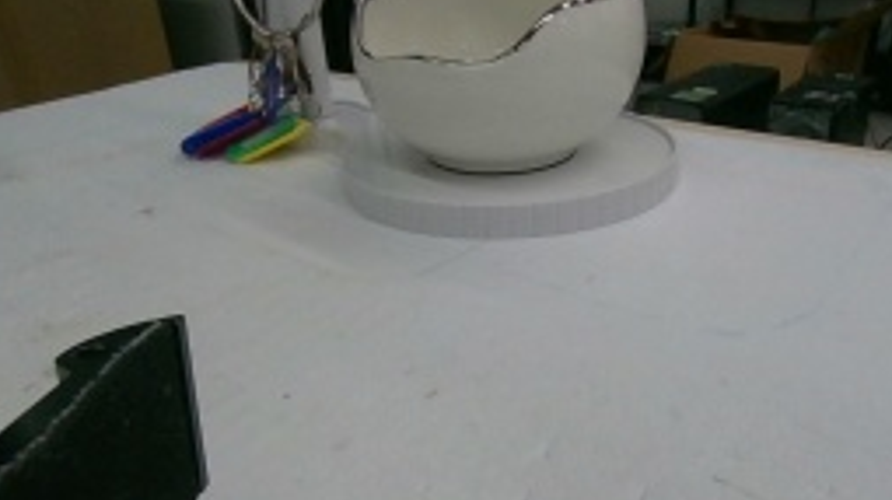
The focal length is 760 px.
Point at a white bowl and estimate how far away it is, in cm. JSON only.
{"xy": [501, 26], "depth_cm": 38.9}
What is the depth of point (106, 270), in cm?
31.5
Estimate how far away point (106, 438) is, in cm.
7.1
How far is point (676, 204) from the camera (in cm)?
34.0
